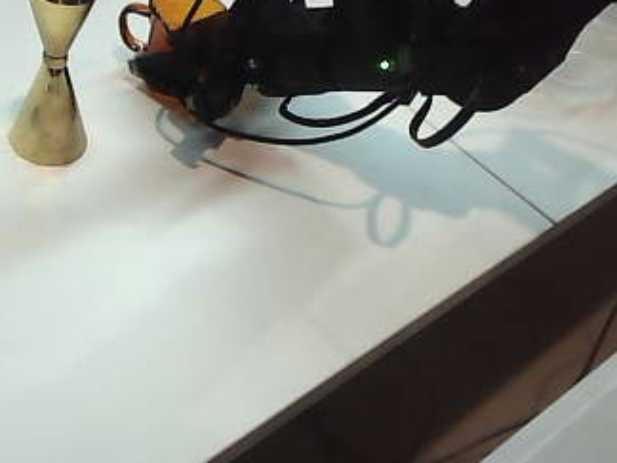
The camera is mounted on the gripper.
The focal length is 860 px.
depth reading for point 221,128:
62.0 cm
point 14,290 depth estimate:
48.3 cm
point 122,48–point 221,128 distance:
11.4 cm
